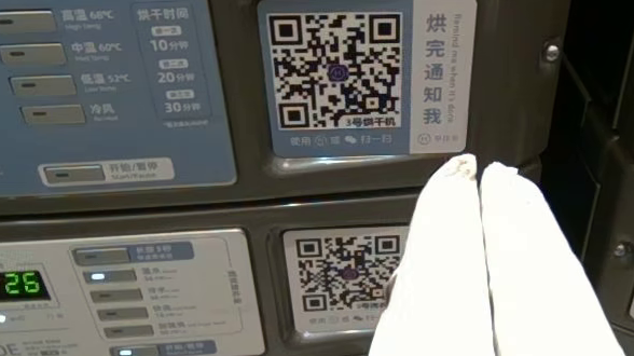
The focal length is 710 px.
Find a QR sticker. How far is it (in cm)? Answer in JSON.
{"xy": [333, 48], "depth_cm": 33.1}
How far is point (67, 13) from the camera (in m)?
0.300
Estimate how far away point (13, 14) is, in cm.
29.8
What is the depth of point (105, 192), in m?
0.361
